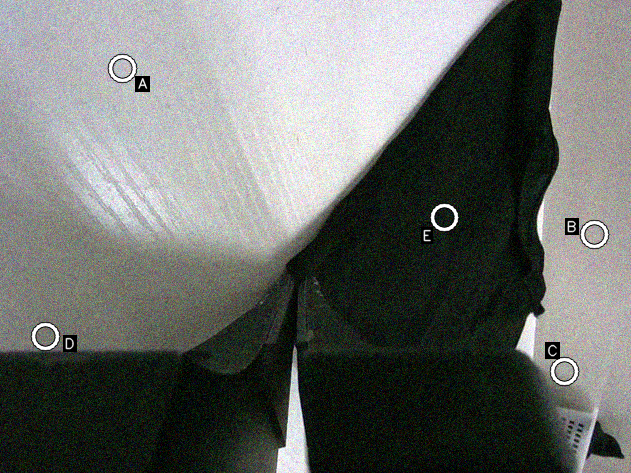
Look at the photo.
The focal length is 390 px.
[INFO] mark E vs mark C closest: mark E
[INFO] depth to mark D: 9 cm
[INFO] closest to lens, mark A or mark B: mark A
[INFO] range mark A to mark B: 58 cm
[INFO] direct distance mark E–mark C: 65 cm
